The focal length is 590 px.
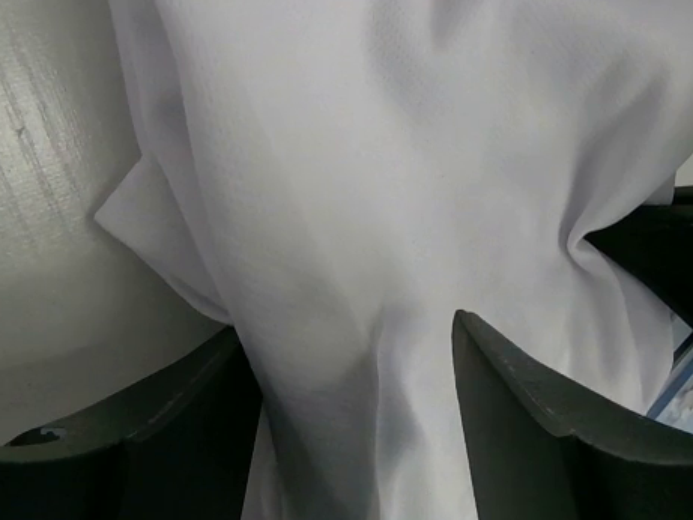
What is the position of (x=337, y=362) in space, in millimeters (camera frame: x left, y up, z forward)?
(3, -24, 135)

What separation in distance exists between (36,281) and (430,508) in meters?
0.112

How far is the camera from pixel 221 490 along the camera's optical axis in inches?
4.21

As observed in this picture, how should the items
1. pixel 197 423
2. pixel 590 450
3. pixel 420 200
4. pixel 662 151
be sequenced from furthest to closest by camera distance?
pixel 662 151
pixel 420 200
pixel 197 423
pixel 590 450

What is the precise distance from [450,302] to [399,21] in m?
0.080

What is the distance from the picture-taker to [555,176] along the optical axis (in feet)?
0.616

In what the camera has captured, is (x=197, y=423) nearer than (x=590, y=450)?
No

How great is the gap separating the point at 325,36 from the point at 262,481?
0.105m

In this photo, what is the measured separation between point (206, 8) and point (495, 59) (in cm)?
8.1

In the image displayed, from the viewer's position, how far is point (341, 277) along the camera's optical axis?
141 mm

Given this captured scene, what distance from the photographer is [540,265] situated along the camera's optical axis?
0.194 m

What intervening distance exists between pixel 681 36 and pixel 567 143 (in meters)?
0.043

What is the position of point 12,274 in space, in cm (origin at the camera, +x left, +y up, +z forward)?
(6.9, -0.3, 12.2)

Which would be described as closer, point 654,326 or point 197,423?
point 197,423

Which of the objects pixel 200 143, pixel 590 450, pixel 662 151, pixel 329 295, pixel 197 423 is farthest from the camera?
pixel 662 151

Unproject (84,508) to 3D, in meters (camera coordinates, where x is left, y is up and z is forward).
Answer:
(0.025, -0.024, 0.057)

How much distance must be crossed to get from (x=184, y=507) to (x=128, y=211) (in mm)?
68

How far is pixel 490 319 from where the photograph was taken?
0.606 ft

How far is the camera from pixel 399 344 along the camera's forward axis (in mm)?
160

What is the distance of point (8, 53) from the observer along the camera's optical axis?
11.8 cm

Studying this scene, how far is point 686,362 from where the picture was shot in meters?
0.334

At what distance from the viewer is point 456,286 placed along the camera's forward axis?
0.175 m

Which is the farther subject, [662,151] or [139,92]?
[662,151]
